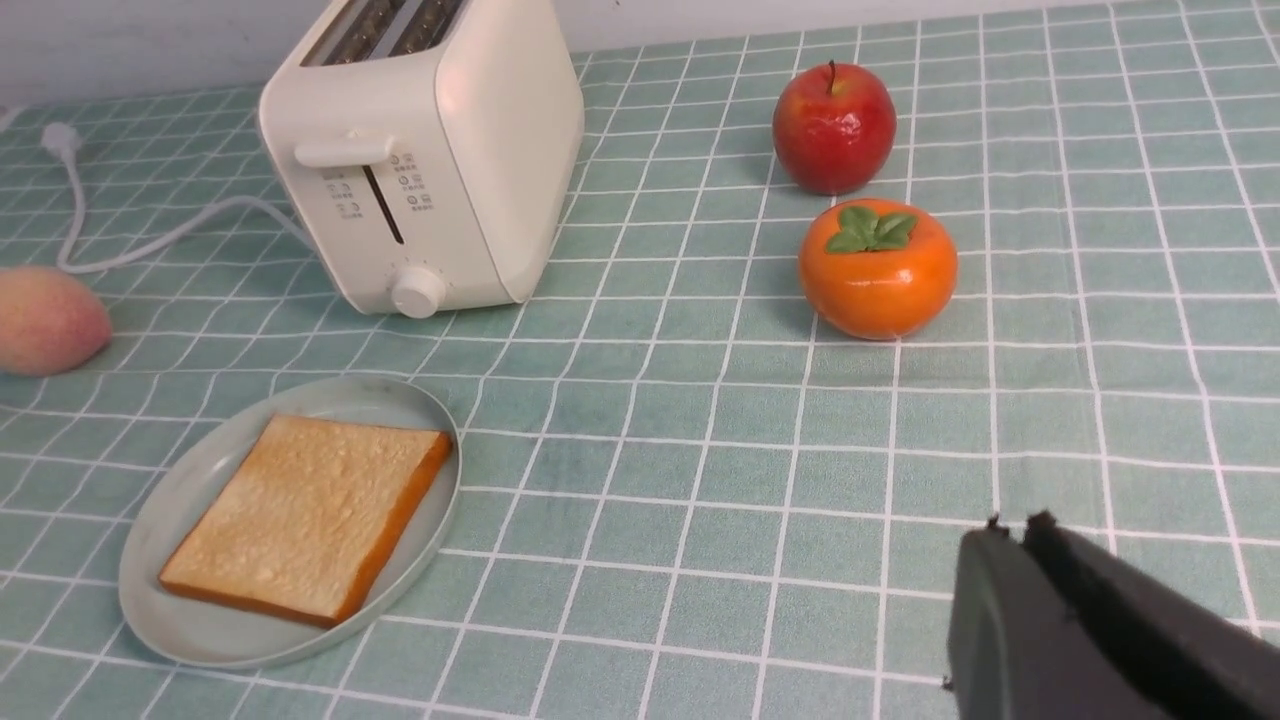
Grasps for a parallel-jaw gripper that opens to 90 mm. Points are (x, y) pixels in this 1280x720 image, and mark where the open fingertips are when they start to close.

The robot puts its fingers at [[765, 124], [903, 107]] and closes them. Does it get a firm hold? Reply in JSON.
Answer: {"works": true}

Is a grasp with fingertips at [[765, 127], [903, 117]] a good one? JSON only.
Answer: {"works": true}

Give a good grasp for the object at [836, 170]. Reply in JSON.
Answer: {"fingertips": [[765, 122], [902, 123]]}

